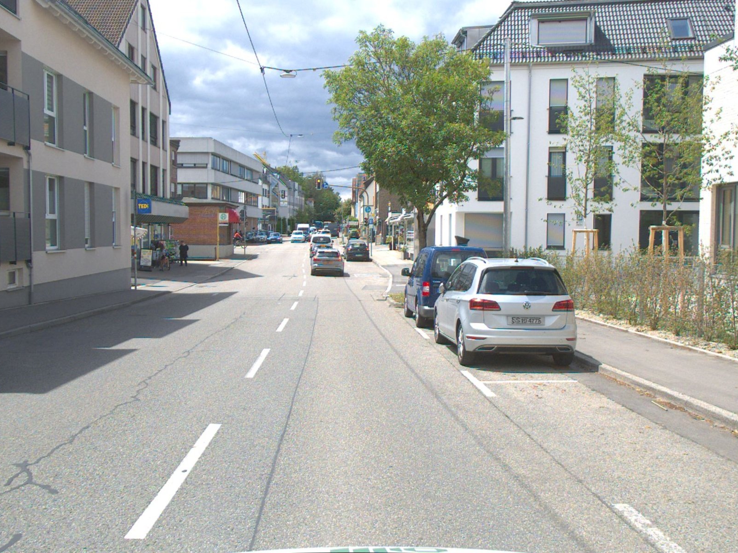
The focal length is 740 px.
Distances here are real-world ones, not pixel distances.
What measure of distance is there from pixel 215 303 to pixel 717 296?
1560 centimetres

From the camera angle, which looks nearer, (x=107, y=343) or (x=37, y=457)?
(x=37, y=457)

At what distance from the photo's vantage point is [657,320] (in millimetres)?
14421

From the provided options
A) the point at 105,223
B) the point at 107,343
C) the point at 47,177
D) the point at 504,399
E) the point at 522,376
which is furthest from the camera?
the point at 105,223

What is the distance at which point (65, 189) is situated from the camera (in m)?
22.3

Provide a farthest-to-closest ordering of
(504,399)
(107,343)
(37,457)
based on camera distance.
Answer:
(107,343) > (504,399) > (37,457)

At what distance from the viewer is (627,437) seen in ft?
22.6

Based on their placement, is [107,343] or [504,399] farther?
[107,343]

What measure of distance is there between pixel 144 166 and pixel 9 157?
84.7ft

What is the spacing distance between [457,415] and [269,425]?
200cm

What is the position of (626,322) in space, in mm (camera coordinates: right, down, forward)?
(5307, 914, 15516)

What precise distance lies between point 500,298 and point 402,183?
12113 millimetres

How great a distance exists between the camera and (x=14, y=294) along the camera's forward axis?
61.8 ft

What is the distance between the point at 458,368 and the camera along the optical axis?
36.3 ft

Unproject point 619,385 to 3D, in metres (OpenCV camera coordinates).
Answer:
(3.19, 1.33, 9.58)

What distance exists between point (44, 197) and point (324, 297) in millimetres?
9808

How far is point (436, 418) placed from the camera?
25.1 ft

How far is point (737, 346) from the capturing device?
11.5 meters

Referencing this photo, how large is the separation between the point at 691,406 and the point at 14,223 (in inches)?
641

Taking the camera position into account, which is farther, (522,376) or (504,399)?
(522,376)

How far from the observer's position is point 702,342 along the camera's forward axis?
12379 mm

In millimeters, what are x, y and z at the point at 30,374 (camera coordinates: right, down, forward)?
(-4489, 1242, 9770)

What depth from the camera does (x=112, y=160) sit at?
27.1 meters
